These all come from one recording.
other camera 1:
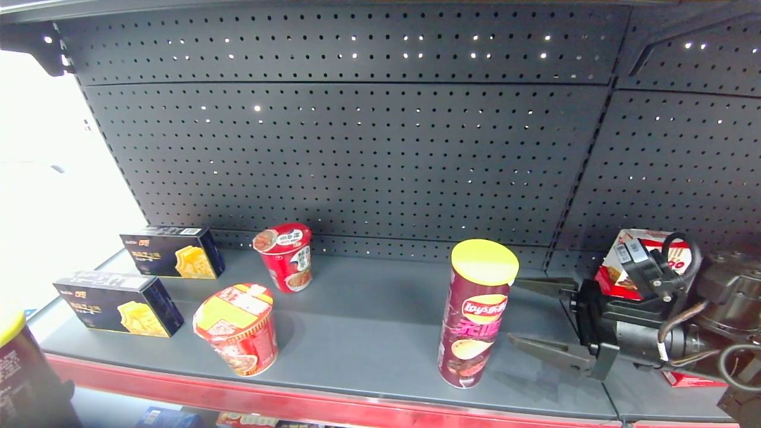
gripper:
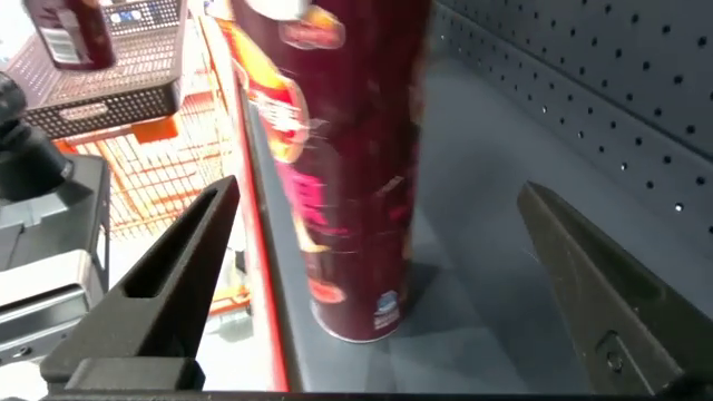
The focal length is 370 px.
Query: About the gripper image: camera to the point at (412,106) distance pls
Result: About 12.8 centimeters
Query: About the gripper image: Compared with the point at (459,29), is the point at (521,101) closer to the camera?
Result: Yes
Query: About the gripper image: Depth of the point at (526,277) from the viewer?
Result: About 26.5 centimeters
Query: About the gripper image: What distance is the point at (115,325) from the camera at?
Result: About 7.0 centimeters
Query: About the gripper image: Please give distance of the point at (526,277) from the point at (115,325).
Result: About 26.2 centimeters
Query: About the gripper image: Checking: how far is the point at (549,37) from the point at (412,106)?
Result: About 31.1 centimeters
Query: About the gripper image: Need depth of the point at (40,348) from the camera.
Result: About 36.6 centimeters
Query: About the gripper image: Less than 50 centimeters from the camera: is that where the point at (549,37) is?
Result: Yes
